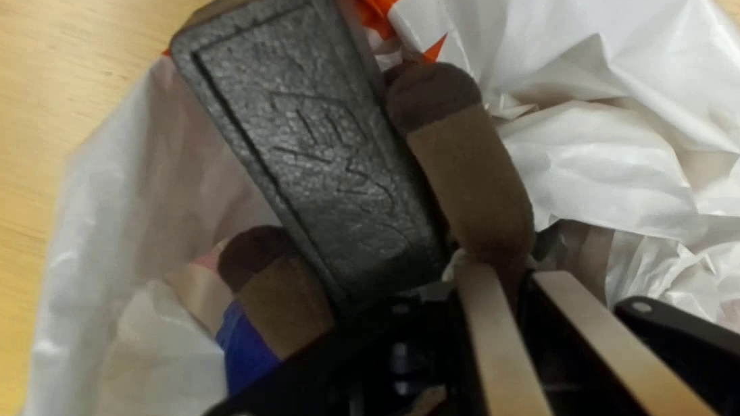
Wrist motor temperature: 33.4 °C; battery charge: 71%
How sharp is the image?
Somewhat blurry, especially near the edges.
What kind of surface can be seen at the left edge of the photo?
It is a light, yellowish-brown surface that looks like wood.
Who's closer to the camera, the point at 161,22 or the dark grey block at pixel 313,135?
the dark grey block at pixel 313,135
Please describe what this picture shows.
A gripper with brown-tipped fingers is around a dark grey block with markings on its face, in or over a crumpled white plastic bag.
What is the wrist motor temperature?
33.4 °C
Which has more distance from the camera: the point at 46,20 or the point at 517,28?
the point at 46,20
